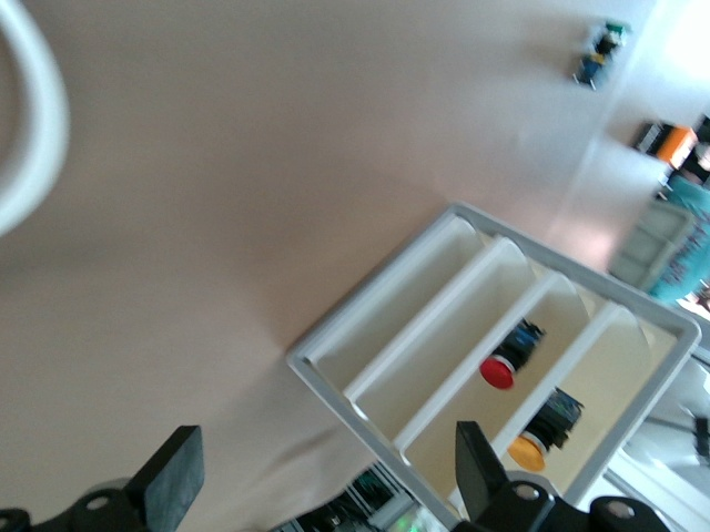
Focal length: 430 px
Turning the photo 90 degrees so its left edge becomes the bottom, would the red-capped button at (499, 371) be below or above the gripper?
above
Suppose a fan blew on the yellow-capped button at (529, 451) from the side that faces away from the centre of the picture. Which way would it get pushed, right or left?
left
